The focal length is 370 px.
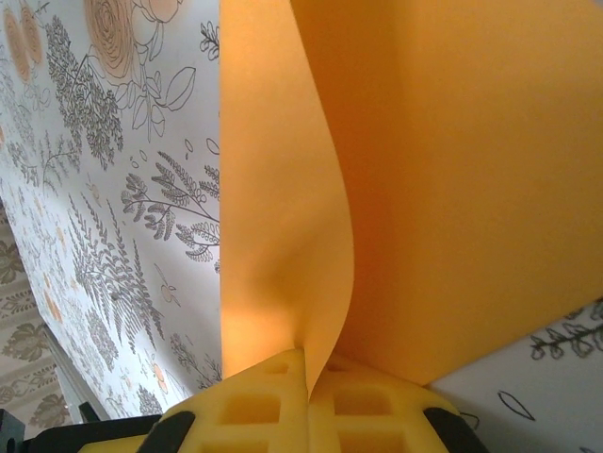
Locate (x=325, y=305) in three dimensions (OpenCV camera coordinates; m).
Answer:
(0.004, 0.017, 0.077)

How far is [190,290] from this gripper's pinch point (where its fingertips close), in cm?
6.2

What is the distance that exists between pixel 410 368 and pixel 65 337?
478 millimetres

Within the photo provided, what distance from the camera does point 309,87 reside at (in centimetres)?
6.6

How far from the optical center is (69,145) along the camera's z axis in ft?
0.65

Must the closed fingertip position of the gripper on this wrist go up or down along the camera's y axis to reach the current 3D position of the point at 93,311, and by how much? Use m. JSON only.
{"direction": "down", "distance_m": 0.028}

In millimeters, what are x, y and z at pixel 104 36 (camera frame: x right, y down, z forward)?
(-71, -67, 129)

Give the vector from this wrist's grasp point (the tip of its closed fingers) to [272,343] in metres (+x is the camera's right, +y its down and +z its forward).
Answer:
(-0.009, -0.006, 0.000)

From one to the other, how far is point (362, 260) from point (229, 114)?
0.140 feet

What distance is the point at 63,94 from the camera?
0.18 metres

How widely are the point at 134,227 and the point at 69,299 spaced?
0.24 meters

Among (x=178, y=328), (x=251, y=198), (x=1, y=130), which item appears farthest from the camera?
(x=1, y=130)

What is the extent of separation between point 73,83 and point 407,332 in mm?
179

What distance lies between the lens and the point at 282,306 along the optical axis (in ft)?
0.28

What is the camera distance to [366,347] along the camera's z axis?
76 mm

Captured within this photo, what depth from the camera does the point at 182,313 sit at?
14.8 centimetres

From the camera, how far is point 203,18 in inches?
3.46

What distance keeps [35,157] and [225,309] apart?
254 mm

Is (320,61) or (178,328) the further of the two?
(178,328)

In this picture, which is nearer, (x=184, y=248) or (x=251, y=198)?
(x=251, y=198)

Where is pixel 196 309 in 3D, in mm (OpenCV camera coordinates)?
(-40, 31, 137)

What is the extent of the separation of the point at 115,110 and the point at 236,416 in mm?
122

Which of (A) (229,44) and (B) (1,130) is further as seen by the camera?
(B) (1,130)

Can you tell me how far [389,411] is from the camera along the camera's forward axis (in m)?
0.07

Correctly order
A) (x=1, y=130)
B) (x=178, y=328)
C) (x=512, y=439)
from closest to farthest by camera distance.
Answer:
1. (x=512, y=439)
2. (x=178, y=328)
3. (x=1, y=130)

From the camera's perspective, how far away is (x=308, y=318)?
8.2cm

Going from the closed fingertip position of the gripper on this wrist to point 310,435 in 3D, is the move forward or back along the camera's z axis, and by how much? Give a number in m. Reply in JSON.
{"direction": "back", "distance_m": 0.036}
